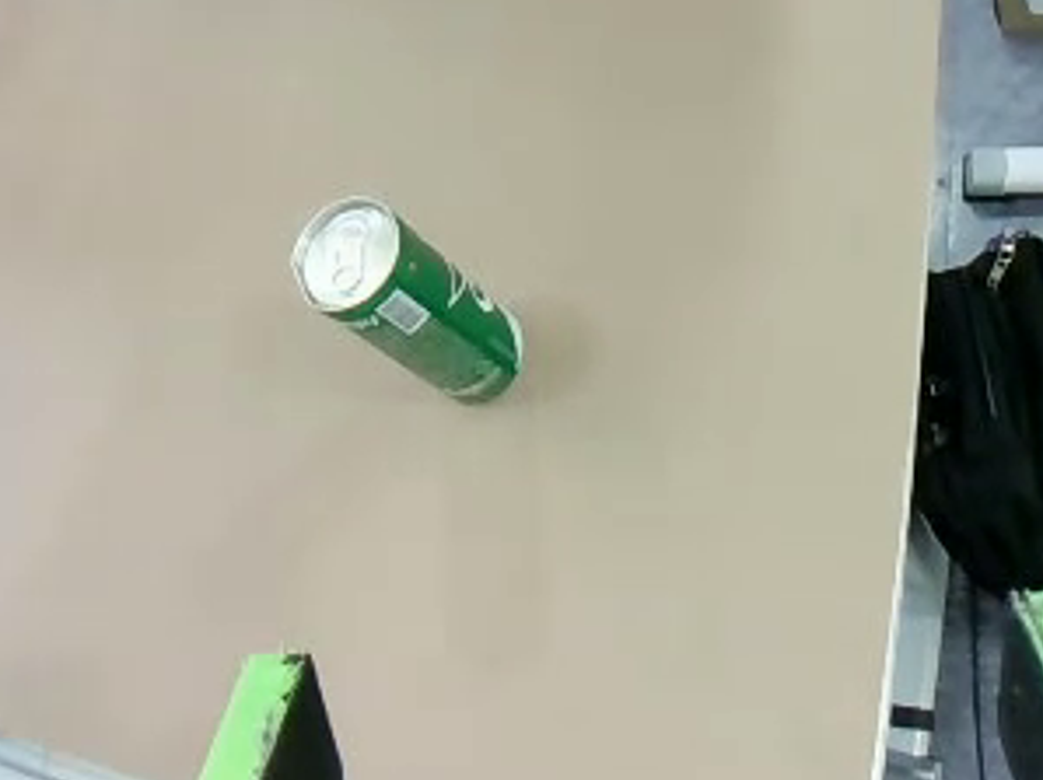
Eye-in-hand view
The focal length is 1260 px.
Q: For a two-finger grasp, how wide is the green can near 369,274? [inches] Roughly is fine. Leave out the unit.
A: 2
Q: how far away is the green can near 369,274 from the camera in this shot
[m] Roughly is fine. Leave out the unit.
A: 0.52
